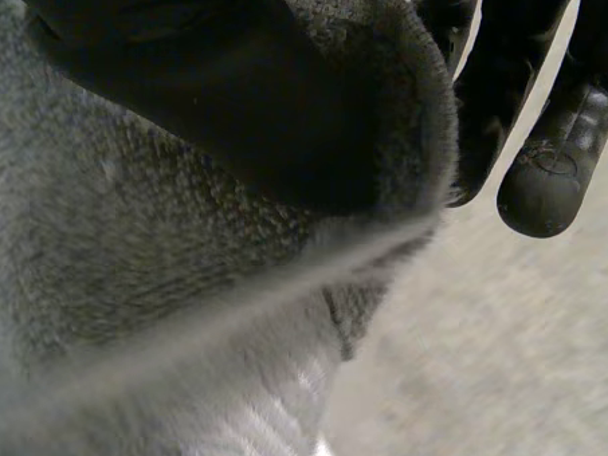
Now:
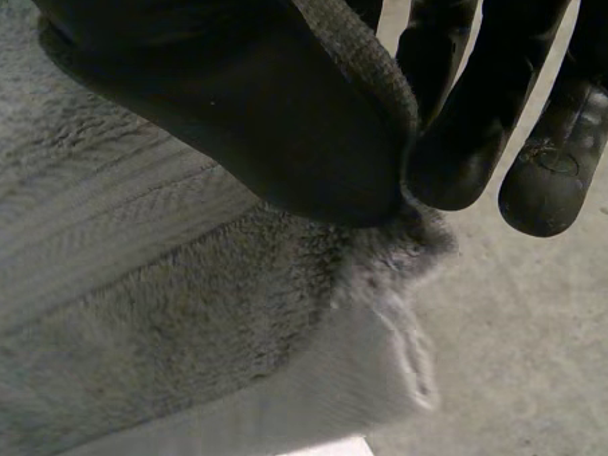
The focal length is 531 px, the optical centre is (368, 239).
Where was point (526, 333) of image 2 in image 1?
[537, 400]
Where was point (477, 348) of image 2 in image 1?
[487, 419]
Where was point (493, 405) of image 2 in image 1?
out of view
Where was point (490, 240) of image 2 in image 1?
[492, 307]
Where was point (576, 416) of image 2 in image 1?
out of view
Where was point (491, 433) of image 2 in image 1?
out of view
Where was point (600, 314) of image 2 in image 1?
out of view
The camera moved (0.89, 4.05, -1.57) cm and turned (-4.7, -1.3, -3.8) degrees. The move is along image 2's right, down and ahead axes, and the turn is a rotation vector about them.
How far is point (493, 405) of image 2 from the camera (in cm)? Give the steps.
In image 1: out of view, so can't triangulate
Estimated depth ≈ 71.2 cm
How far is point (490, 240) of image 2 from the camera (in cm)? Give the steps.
In image 1: (492, 307)
Lens distortion: small
Corrected for the turn = (492, 307) rotated by (4.7, 1.3, 3.8) degrees = (500, 272)
Disparity in y = 272 - 240 = 32 px
Pixels from centre = 272 - 239 = 33 px
Depth = (focal length * move down - pixels from centre * move ahead) / disparity = (531 * 4.05 - 33 * (-1.57)) / 32 = (2150.55 - (-51.81)) / 32 = 2202.36 / 32 = 68.8 cm
